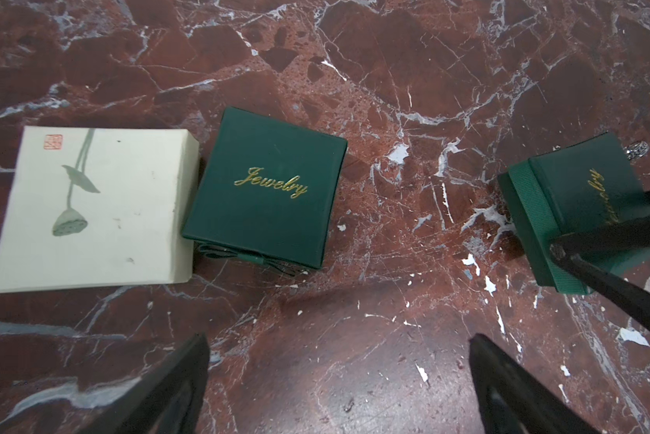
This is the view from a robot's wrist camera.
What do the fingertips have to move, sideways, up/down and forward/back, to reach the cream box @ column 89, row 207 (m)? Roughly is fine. Left 0.14 meters, up 0.02 meters, forward 0.07 meters.
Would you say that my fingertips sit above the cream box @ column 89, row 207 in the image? No.
